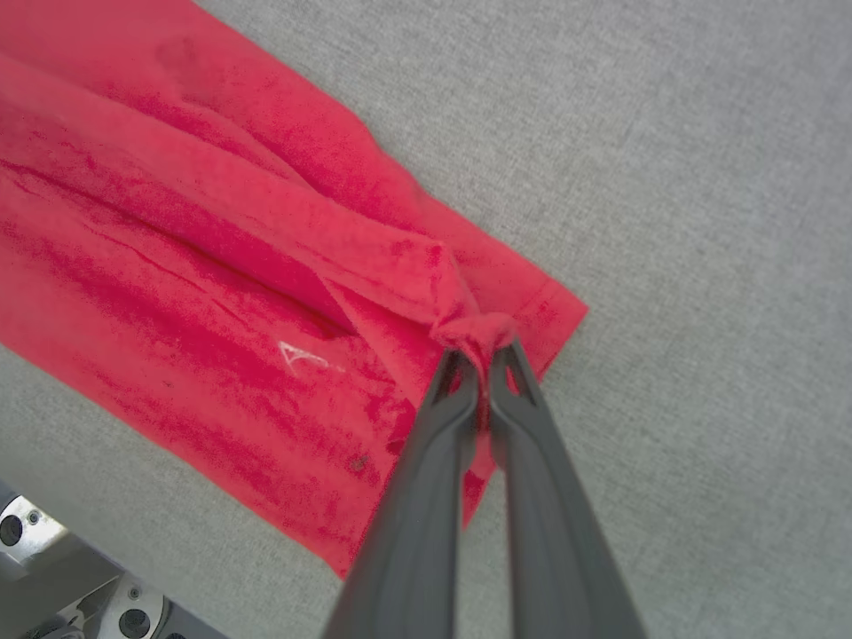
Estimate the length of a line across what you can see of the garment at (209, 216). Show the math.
Real span ~ 14.8 cm
Edges: (87, 396), (303, 78)
Apparent span = sqrt((303 - 87)**2 + (396 - 78)**2) = 384 px
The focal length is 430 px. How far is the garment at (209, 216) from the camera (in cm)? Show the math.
Distance = focal length * real span / apparent span = 430 * 14.8 / 384 = 16.6 cm
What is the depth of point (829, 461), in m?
0.159
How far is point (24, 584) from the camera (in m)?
0.312
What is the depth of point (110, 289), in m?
0.160
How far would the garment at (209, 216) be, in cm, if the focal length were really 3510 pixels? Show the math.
Distance = focal length * real span / apparent span = 3510 * 14.8 / 384 = 135.3 cm
